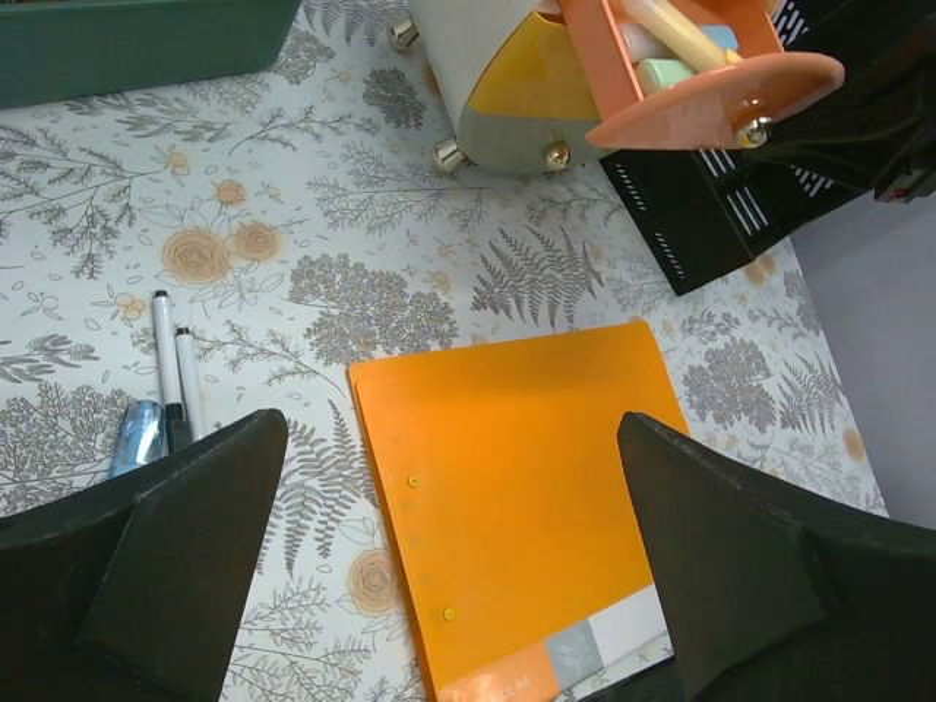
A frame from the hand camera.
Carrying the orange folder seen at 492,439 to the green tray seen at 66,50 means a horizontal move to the left in the frame.
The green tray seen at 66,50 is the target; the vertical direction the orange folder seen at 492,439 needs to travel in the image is up.
